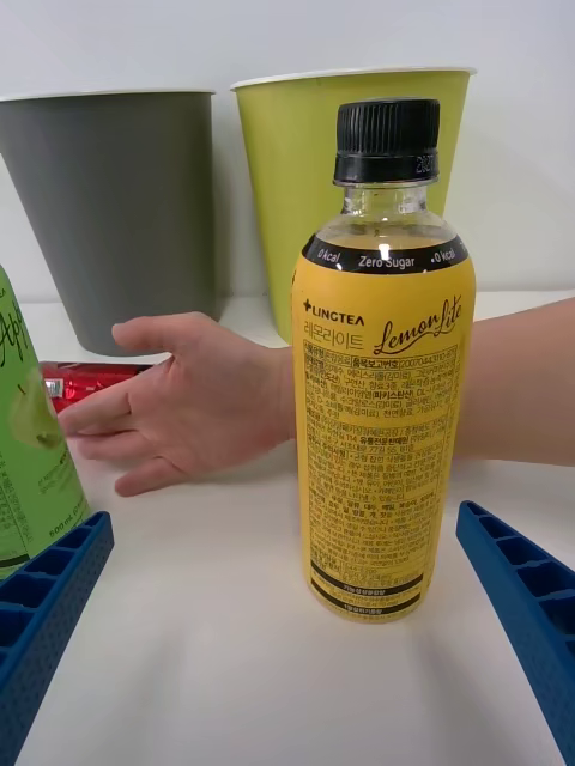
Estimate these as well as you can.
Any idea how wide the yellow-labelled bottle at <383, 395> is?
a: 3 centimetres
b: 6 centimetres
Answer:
b
